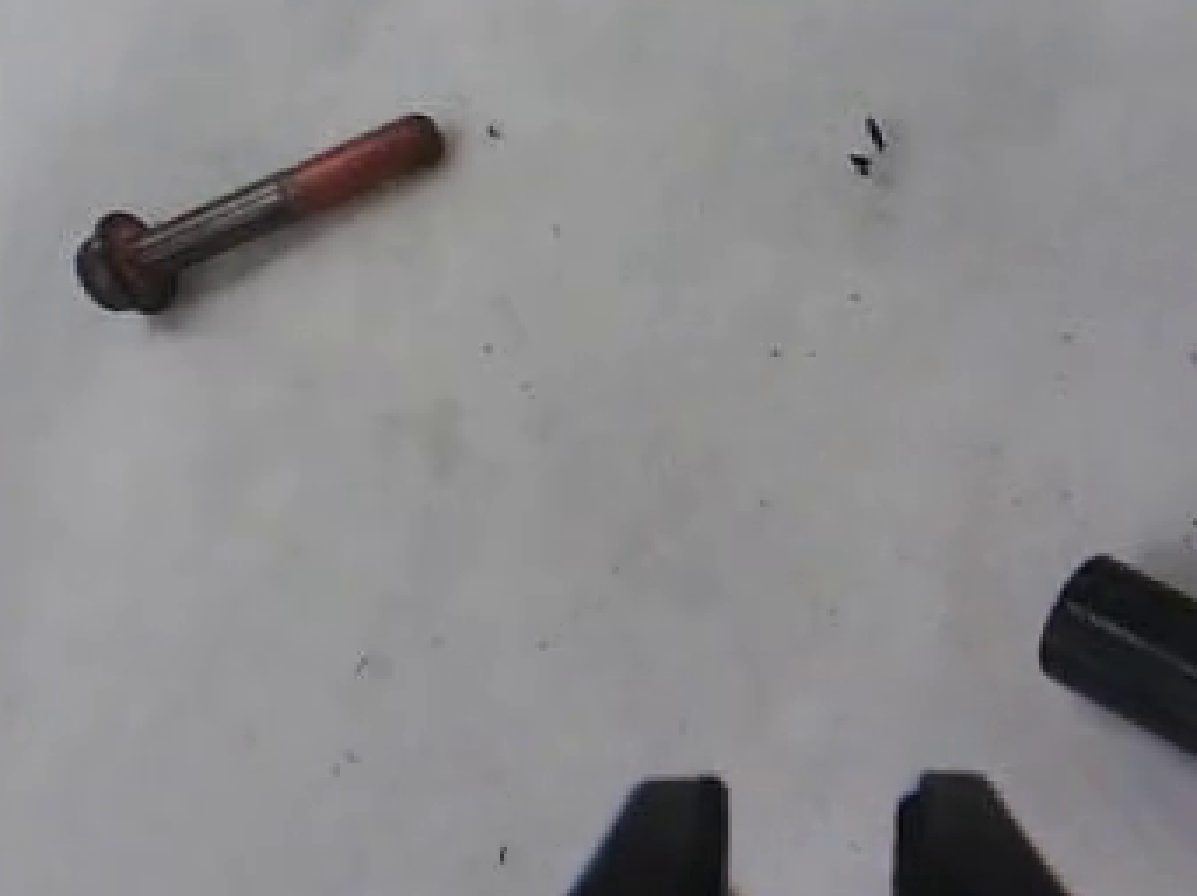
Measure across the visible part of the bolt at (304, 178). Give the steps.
Real size ≈ 7.5 cm
Edges: (82, 290), (430, 116)
Size in pixels = √((430 - 82)² + (290 - 116)²) = 389 px
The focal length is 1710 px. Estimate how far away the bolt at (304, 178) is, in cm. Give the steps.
Depth = focal length · real size / size in pixels = 1710 · 7.5 / 389 = 33.0 cm
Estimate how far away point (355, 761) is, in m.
0.28
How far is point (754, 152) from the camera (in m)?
0.28
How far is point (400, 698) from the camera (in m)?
0.28
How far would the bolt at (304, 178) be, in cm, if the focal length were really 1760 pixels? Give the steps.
Depth = focal length · real size / size in pixels = 1760 · 7.5 / 389 = 33.9 cm
